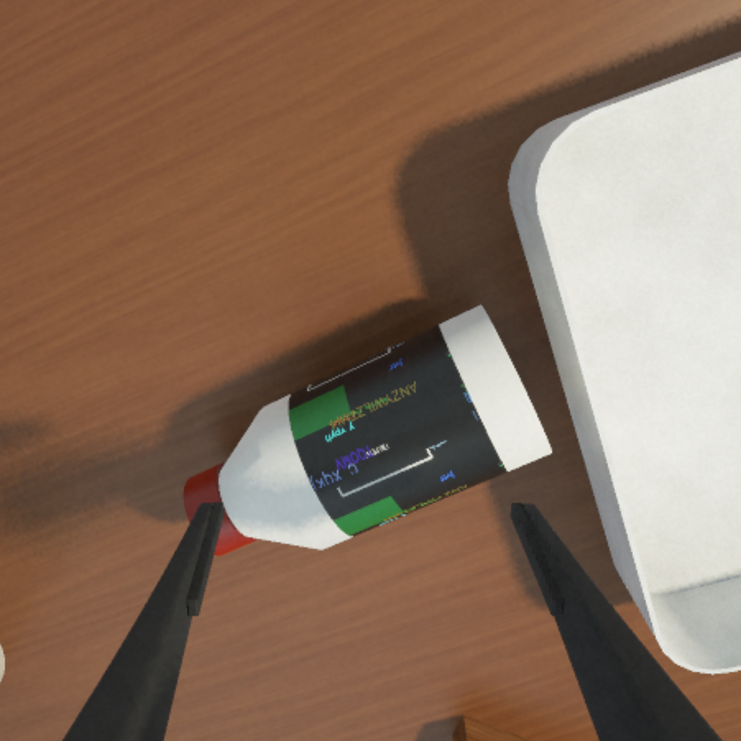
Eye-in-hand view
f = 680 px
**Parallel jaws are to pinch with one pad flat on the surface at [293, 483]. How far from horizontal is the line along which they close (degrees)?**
73°.

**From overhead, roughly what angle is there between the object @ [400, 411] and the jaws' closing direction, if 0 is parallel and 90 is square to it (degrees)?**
28°.

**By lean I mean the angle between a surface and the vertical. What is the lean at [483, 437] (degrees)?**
83°.

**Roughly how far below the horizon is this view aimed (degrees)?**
72°.

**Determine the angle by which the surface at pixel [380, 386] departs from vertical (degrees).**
36°.

